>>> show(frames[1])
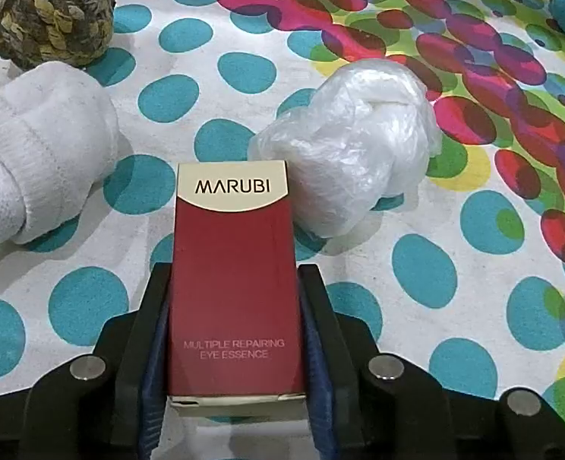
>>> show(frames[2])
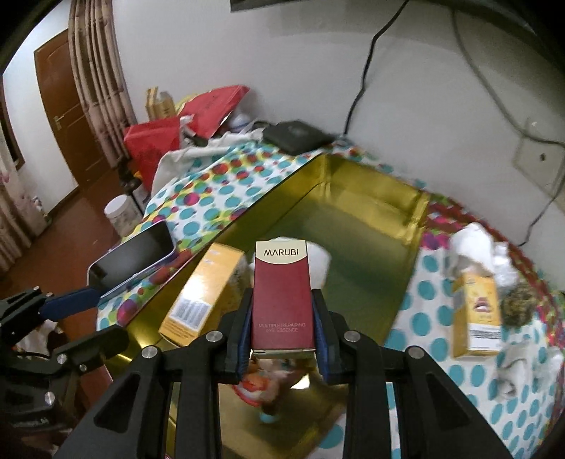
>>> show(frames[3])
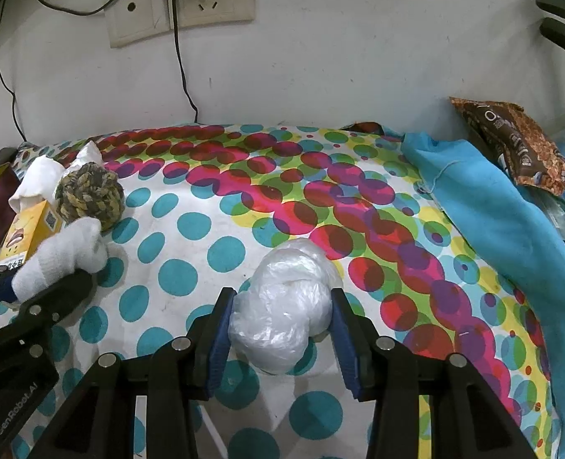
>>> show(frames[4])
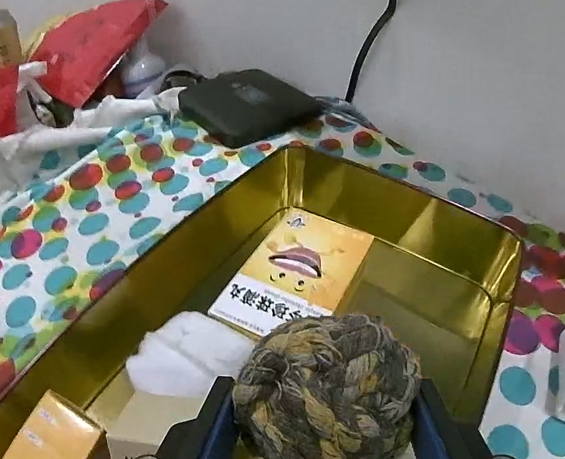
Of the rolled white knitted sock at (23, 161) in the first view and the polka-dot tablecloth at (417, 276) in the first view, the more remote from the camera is the polka-dot tablecloth.
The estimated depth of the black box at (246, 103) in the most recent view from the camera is 368 millimetres.
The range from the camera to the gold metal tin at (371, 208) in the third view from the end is 268 millimetres.
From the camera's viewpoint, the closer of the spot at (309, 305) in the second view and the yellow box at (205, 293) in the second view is the spot at (309, 305) in the second view.
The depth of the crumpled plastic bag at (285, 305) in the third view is 104 millimetres.
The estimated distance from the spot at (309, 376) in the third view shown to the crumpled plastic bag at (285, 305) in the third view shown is 40 millimetres.
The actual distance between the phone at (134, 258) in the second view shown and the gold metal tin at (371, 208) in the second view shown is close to 316 millimetres.
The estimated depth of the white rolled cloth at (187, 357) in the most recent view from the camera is 147 millimetres.
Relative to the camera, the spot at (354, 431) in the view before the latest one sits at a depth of 88 millimetres.
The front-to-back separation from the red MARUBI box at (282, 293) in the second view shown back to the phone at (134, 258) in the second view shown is 130 millimetres.
